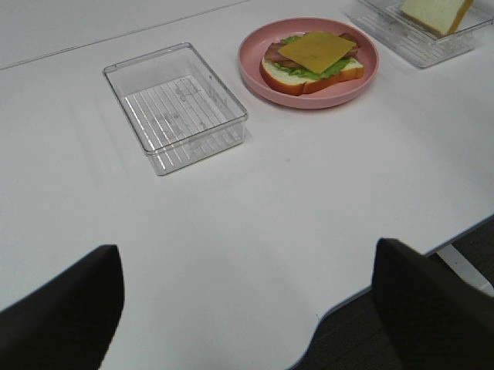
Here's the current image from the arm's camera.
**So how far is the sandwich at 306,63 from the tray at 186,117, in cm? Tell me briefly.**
Best guess: 18.9 cm.

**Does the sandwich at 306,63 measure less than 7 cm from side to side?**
no

